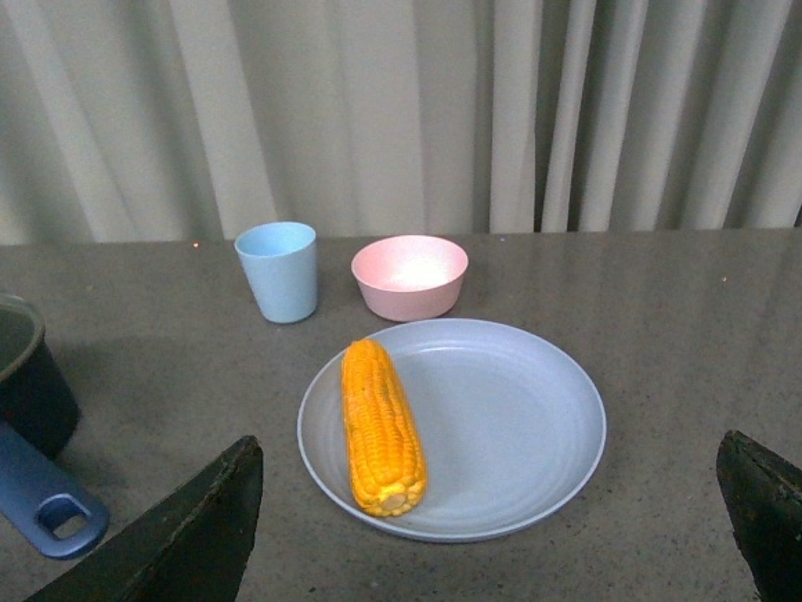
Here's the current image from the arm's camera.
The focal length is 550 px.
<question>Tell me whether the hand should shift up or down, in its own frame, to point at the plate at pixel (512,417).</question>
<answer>Down.</answer>
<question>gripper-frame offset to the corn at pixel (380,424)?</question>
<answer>Left by 1.9 inches; down by 6.6 inches; forward by 8.0 inches.</answer>
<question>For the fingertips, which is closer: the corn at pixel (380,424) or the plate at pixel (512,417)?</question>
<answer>The corn.</answer>
